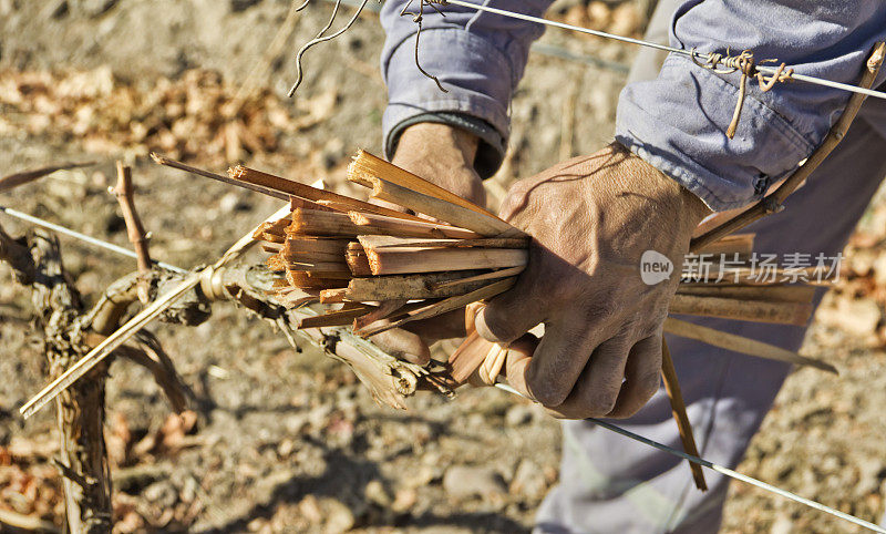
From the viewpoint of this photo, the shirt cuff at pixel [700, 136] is 47.0 centimeters away.
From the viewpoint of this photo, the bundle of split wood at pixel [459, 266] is 44.9 centimeters away.
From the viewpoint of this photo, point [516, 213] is 47.9 centimeters away.
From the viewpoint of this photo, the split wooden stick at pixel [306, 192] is 45.8 centimeters away.
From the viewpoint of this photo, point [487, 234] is 46.1 centimeters away.
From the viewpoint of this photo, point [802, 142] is 48.5 centimeters away.
